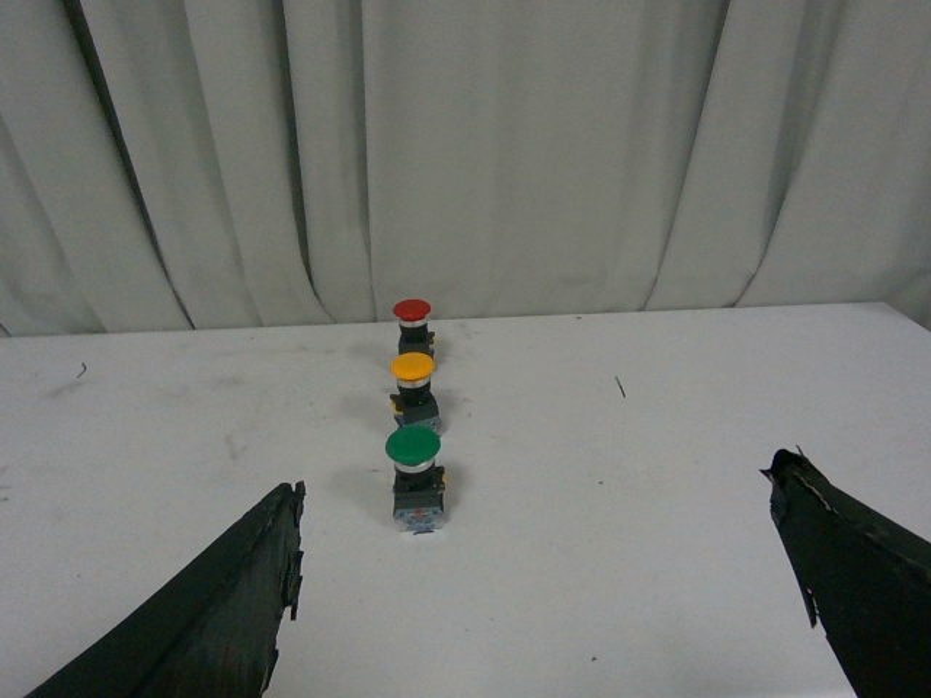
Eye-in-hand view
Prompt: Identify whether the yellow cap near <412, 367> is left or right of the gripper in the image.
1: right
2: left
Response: 2

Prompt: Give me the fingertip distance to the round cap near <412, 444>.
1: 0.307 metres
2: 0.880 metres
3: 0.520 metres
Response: 1

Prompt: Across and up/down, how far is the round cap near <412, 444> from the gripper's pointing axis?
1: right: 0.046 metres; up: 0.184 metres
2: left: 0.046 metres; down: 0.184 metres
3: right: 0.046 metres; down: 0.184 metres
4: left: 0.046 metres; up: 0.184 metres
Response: 2

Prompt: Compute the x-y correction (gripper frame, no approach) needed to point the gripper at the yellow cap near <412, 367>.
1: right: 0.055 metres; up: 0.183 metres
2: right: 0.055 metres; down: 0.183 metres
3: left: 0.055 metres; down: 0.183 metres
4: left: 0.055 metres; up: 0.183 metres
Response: 3

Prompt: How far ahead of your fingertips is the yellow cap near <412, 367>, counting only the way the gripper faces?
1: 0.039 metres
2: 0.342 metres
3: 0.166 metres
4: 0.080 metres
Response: 2

